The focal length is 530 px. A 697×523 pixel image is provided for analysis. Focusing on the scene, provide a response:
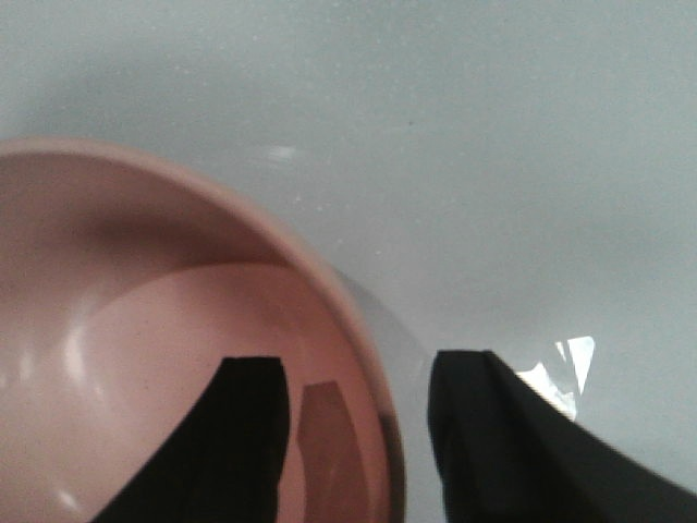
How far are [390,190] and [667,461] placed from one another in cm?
12.0

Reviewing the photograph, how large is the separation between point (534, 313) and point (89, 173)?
0.428 feet

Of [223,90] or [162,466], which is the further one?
[223,90]

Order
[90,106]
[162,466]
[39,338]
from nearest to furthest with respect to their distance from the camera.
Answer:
1. [162,466]
2. [39,338]
3. [90,106]

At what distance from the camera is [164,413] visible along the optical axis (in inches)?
6.21

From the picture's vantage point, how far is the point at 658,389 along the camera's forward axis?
165 millimetres

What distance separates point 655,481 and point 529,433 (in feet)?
0.053

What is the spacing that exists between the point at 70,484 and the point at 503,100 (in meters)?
0.164

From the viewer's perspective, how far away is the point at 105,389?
0.158 m

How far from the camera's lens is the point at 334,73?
6.48 inches

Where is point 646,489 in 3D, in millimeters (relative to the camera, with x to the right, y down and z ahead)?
(37, 29, 66)

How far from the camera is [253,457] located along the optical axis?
0.258 ft

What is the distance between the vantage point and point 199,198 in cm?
14.1

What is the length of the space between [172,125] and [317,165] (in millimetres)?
49

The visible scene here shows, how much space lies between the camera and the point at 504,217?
0.164 m

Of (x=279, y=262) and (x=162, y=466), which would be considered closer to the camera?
(x=162, y=466)

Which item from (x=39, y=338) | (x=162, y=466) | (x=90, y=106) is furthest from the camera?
(x=90, y=106)

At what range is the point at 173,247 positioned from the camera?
0.152 meters

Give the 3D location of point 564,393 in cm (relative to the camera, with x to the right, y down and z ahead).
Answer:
(6.9, 4.5, 17.0)

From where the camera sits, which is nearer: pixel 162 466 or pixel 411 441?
pixel 162 466

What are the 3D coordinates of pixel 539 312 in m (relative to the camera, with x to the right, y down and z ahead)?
(0.060, 0.020, 0.167)

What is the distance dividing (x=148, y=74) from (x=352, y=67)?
0.214 ft

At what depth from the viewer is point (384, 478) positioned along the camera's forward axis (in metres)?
0.147
